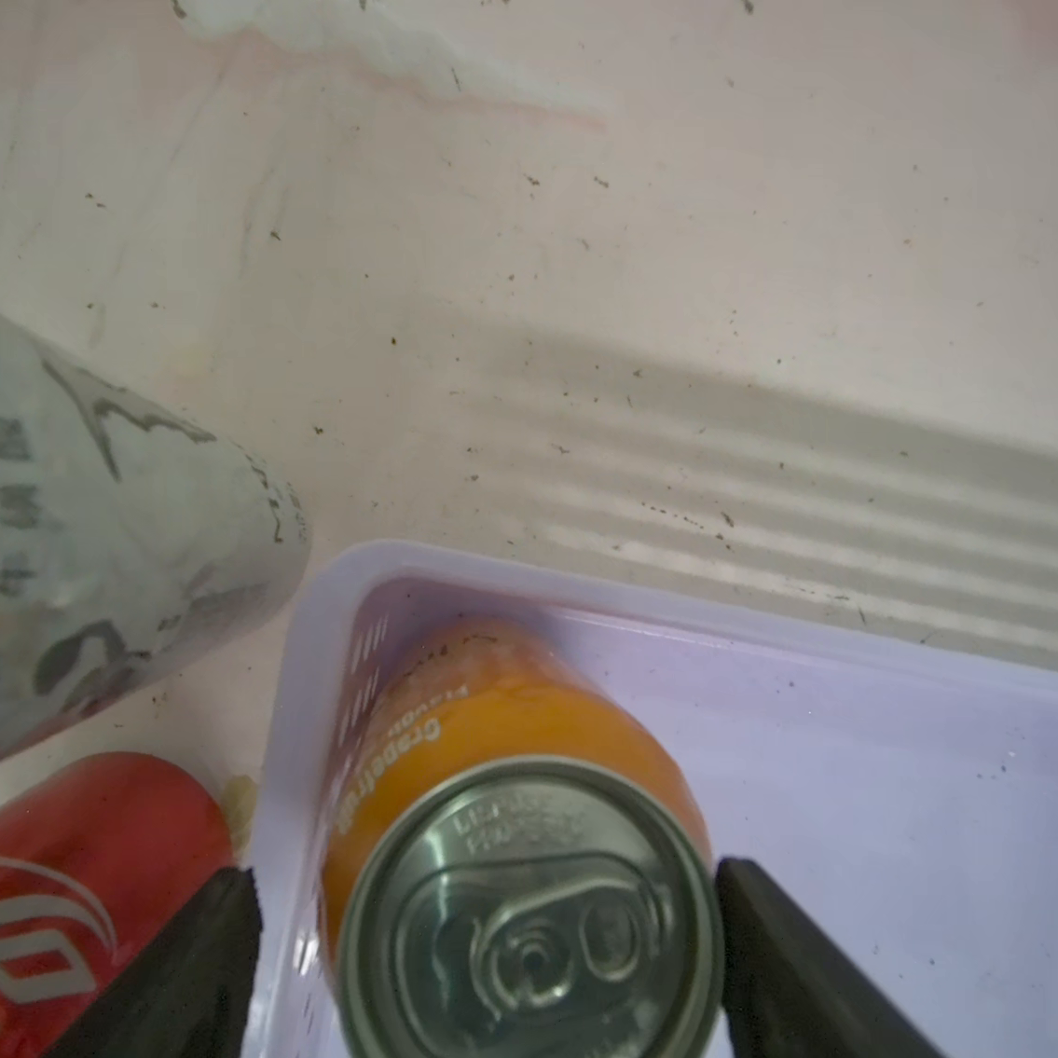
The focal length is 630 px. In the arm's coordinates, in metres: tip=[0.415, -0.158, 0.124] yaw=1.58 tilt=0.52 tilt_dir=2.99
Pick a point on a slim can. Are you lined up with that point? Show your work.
Slim can: at (516, 872)
Going straight down, the gripper lands at: (484, 900)
Offset right in the image ≈ 0.004 m
Offset up in the image ≈ 0.007 m
Image right, in the arm's axes = (cos(yaw), sin(yaw)) = (cos(1.58), sin(1.58)) = (-0.009, 1.000)
Image up, in the arm's axes = (-sin(yaw), cos(yaw)) = (-1.000, -0.009)
Move = offset right × image right + offset up × image up = 0.004 × (-0.009, 1.000) + 0.007 × (-1.000, -0.009) = (-0.007, 0.004) m
New position = tip + move = (0.415, -0.158) + (-0.007, 0.004) = (0.408, -0.154) m
Distance to move = √((-0.007)² + 0.004²) = 0.008 m
Lined up (within 0.02 m)? 0.008 < 0.02, so yes
